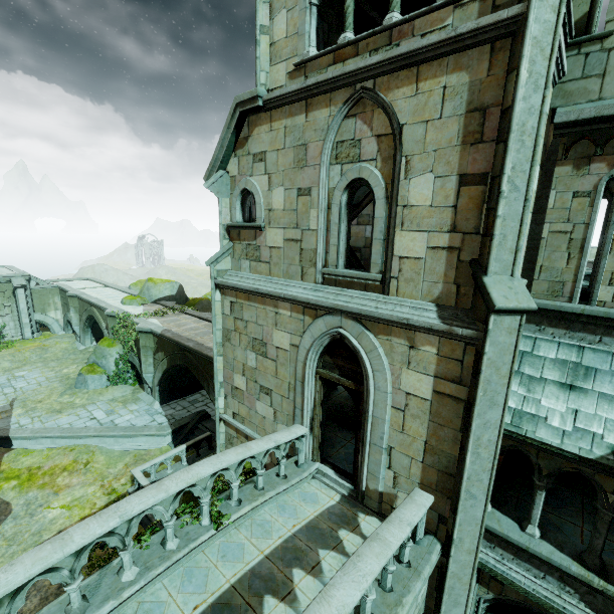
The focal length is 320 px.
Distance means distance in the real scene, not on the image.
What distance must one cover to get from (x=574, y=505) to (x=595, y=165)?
28.1 feet

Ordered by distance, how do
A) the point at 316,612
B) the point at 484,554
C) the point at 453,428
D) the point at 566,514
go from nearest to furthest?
the point at 316,612 → the point at 453,428 → the point at 484,554 → the point at 566,514

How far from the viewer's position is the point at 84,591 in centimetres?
478

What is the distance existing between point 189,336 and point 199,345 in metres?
2.45

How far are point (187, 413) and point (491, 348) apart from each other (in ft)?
60.8

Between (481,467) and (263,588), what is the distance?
4.16 m

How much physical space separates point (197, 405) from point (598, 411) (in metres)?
19.5

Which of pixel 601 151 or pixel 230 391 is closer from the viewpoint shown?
pixel 601 151

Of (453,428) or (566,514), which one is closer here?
(453,428)

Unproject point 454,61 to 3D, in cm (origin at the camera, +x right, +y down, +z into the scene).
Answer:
(235, -389, 510)

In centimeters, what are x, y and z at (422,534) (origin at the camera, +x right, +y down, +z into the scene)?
(223, 438, 613)

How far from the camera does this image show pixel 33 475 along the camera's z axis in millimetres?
15579

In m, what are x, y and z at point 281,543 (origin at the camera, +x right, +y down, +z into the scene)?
(-0.48, 4.49, 6.08)

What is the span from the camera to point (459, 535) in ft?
19.1

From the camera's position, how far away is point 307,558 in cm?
582

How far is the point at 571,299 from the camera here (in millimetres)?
6510

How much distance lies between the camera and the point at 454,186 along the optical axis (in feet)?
17.6

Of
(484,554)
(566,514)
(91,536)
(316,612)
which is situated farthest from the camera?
(566,514)

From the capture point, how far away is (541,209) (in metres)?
6.80

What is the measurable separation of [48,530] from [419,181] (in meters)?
18.3

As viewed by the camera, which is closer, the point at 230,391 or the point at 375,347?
the point at 375,347

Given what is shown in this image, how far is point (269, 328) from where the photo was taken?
863cm

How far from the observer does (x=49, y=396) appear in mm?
20945
